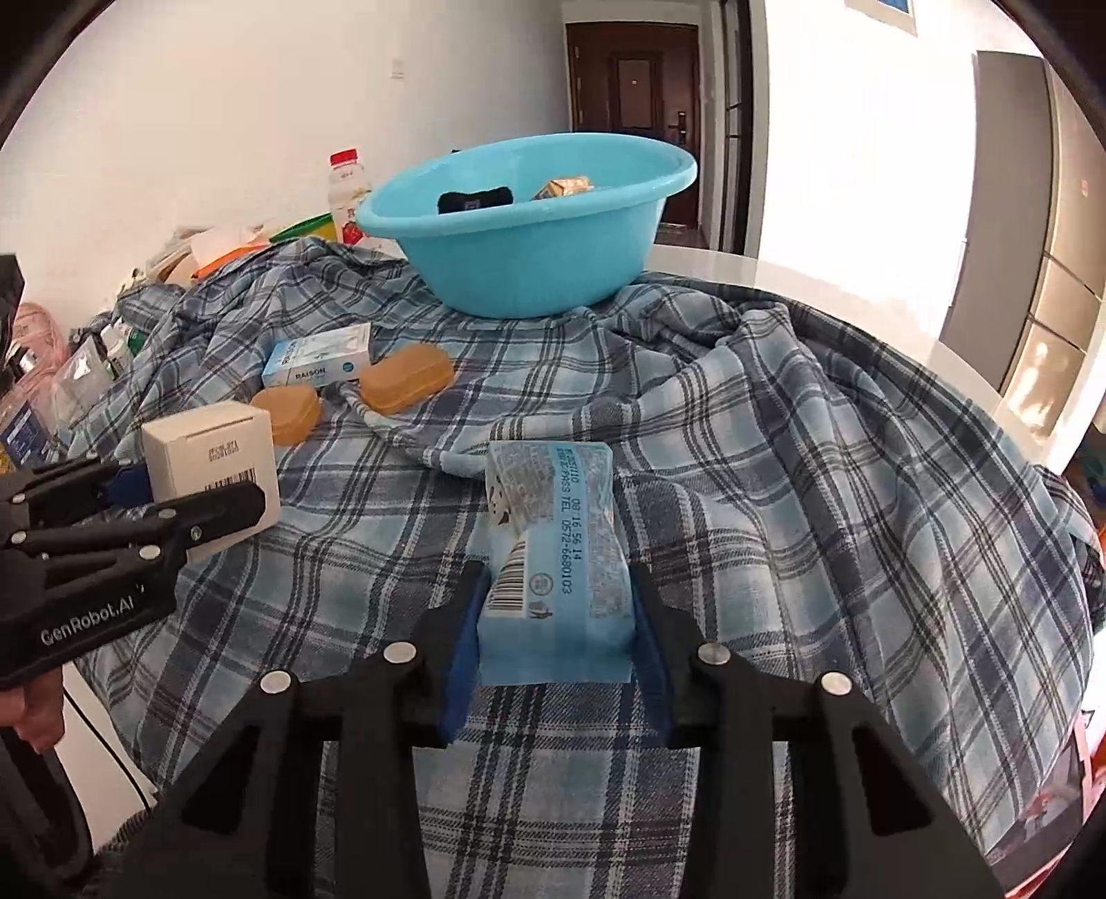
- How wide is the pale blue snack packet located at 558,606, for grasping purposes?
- Close to 3.7 centimeters.
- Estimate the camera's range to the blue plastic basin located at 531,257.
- Estimated at 27.4 centimeters.
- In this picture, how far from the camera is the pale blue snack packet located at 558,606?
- The camera is 9.9 centimeters from the pale blue snack packet located at 558,606.
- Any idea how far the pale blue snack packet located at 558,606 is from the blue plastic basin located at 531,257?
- Somewhere around 25.1 centimeters.
